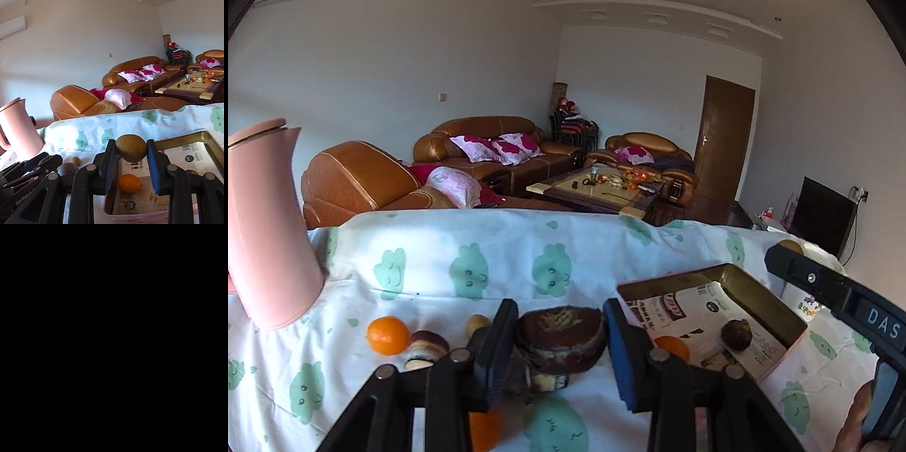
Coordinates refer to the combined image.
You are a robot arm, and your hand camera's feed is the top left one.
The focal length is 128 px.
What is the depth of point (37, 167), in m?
0.128
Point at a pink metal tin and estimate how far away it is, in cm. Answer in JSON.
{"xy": [223, 161], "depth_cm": 16.8}
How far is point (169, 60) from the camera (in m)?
3.884
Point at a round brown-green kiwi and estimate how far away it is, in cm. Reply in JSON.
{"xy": [131, 148], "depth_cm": 10.7}
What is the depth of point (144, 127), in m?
0.307
